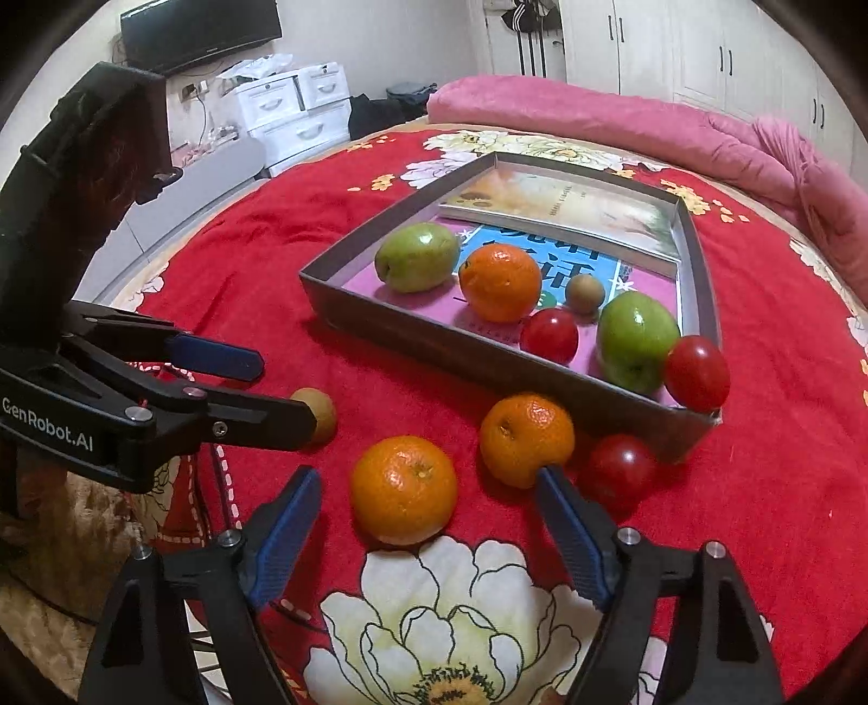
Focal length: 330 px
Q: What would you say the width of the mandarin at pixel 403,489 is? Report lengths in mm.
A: ~39 mm
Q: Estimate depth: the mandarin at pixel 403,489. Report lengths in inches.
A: ~4.2 in
